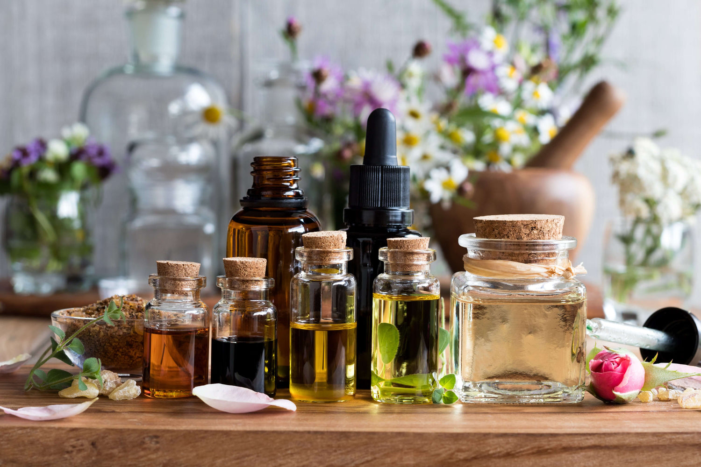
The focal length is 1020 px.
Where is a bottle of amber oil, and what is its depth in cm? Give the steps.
Position in the image: (323, 321)
Edge pixels: (322, 400), (325, 232)
Apparent size = √((325 − 322)² + (400 − 232)²) = 168 px
True size ≈ 5.7 cm
Distance = focal length × true size / apparent size = 1020 × 5.7 / 168 = 34.6 cm
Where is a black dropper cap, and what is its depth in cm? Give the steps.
Position in the image: (380, 179)
Edge pixels: (377, 225), (381, 109)
Apparent size = √((381 − 377)² + (225 − 109)²) = 116 px
True size ≈ 4.1 cm
Distance = focal length × true size / apparent size = 1020 × 4.1 / 116 = 36.1 cm
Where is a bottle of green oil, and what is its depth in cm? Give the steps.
Position in the image: (405, 324)
Edge pixels: (402, 402), (408, 238)
Apparent size = √((408 − 402)² + (402 − 238)²) = 164 px
True size ≈ 5.6 cm
Distance = focal length × true size / apparent size = 1020 × 5.6 / 164 = 34.8 cm
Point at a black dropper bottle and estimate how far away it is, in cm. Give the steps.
Position in the image: (375, 222)
Edge pixels: (358, 388), (385, 109)
Apparent size = √((385 − 358)² + (388 − 109)²) = 280 px
True size ≈ 9.9 cm
Distance = focal length × true size / apparent size = 1020 × 9.9 / 280 = 36.1 cm
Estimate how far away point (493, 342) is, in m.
0.34
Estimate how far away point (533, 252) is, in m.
0.35
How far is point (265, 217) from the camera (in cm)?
36.2
